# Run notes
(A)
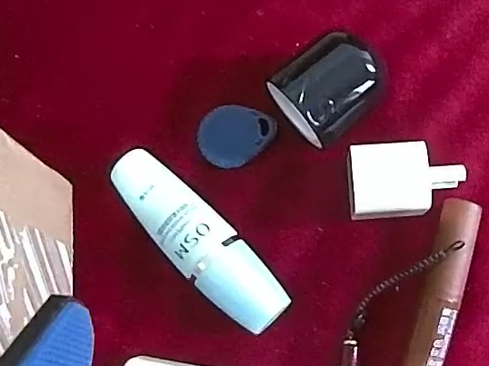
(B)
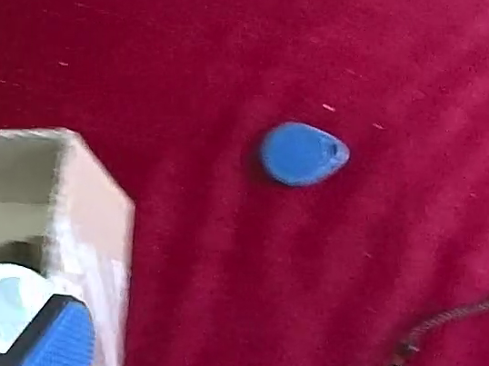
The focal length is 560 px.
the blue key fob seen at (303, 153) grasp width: 1.3 inches
